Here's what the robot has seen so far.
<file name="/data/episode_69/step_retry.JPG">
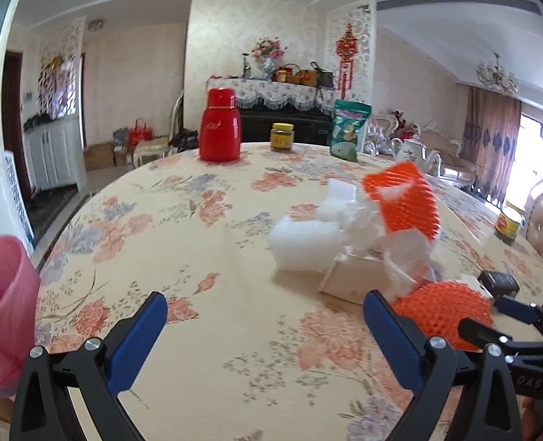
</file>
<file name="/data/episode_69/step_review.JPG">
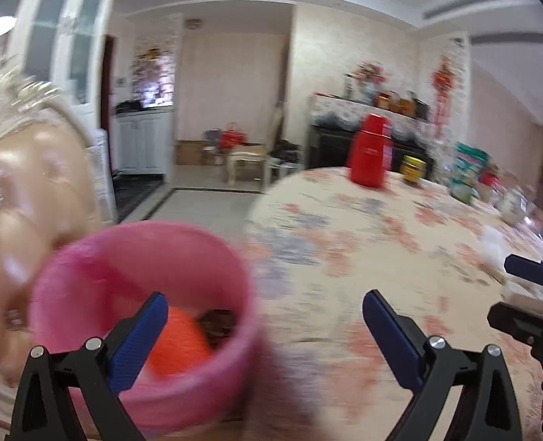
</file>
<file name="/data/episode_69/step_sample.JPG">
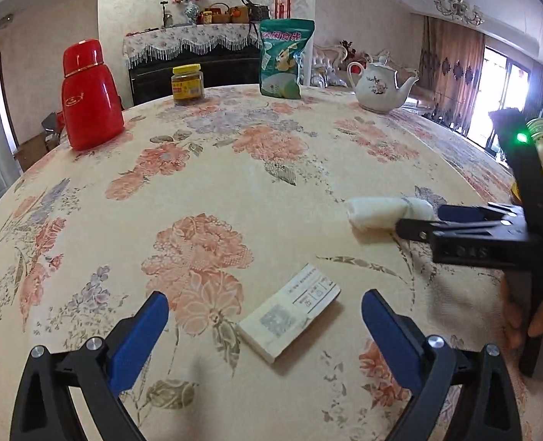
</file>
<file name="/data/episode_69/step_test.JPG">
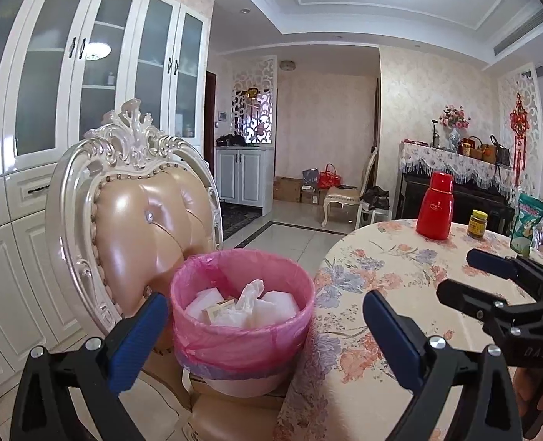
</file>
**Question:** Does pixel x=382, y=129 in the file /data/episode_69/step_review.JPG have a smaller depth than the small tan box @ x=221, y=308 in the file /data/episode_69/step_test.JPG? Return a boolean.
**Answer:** false

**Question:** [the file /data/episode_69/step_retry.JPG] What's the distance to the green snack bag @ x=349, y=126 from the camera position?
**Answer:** 83.6 cm

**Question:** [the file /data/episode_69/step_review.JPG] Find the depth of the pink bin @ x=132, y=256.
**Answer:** 27.5 cm

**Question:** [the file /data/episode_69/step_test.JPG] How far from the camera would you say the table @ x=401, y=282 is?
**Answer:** 44.8 cm

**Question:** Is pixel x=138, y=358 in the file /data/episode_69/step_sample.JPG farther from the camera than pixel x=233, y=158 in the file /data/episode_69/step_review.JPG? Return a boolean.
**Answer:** false

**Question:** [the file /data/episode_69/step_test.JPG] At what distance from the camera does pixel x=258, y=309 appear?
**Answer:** 33.0 cm

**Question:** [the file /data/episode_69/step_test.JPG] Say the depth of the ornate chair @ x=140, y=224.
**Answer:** 34.7 cm

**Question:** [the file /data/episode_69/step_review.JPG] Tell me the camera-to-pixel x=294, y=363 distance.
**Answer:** 17.7 cm

